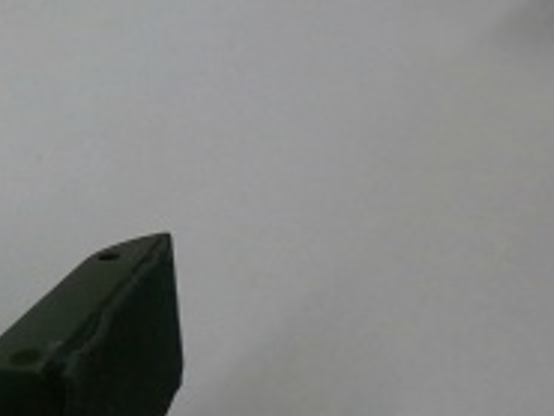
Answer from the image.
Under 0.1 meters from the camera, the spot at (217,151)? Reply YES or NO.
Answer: NO
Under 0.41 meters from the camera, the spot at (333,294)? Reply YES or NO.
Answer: YES
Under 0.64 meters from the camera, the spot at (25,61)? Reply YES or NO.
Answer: YES
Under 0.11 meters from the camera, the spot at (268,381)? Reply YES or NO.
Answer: NO
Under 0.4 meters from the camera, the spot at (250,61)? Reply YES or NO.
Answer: YES
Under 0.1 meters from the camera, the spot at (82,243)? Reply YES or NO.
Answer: NO
